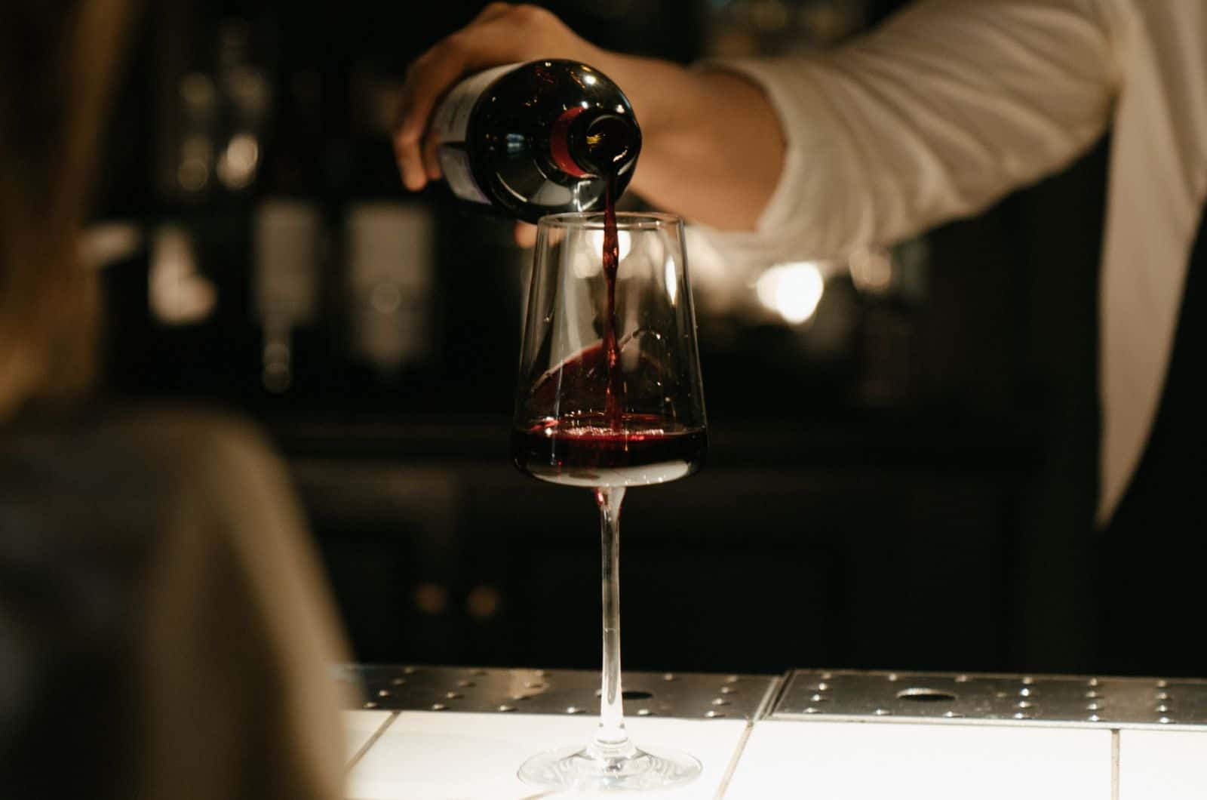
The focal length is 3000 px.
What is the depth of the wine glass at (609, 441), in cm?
128.3
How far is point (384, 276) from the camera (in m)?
2.841
